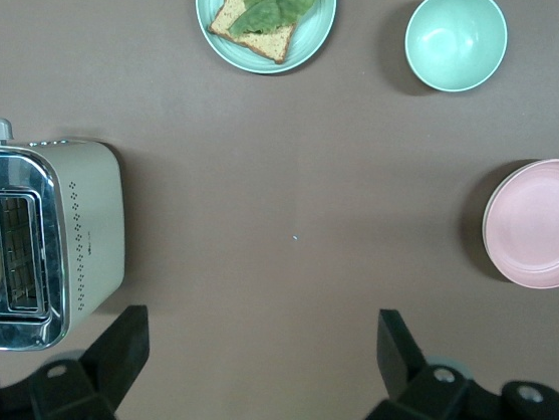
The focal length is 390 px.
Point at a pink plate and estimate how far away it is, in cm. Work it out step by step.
Position in the image: (544, 218)
Edges: (544, 161), (544, 287)
Apparent size = 287 - 161 = 126 px
Real size ≈ 19.3 cm
Depth = focal length × real size / apparent size = 390 × 19.3 / 126 = 59.7 cm
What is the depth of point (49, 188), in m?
0.438
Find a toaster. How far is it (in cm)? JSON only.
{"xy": [47, 196], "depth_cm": 43.9}
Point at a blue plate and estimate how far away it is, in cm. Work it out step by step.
Position in the image: (312, 30)
Edges: (196, 6), (335, 6)
Apparent size = 335 - 196 = 139 px
Real size ≈ 19.8 cm
Depth = focal length × real size / apparent size = 390 × 19.8 / 139 = 55.6 cm
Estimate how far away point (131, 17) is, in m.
0.572
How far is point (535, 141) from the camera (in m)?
0.580
